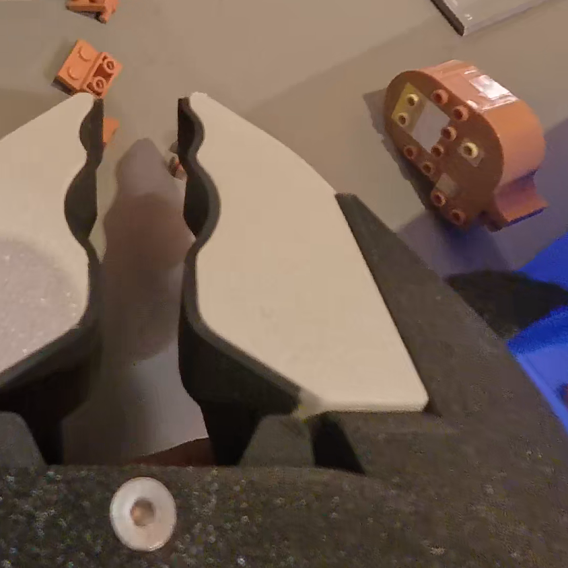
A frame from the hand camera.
does the spot at (140, 375) sit further than 6 centimeters away from the lens -> Yes.
Is the brown oval studded assembly located at (468, 144) more remote from the camera than the spot at (26, 167)? -> Yes.
Order the spot at (186, 424) and the spot at (251, 396) by distance to the camera: which is closest? Reply in plain English. -> the spot at (251, 396)
Which would the camera see as farther away: the spot at (474, 30) or the spot at (296, 330)? Reply in plain English. -> The spot at (474, 30) is further.
Can you tell how far the spot at (64, 282) is from the camera, in centimetres? Reply in plain English. -> The depth is 7.5 centimeters.
Distance from the spot at (474, 30) to the brown oval studded assembly located at (468, 144), in centimetres? Reply in plain English. -> Roughly 8.3 centimeters in a straight line.
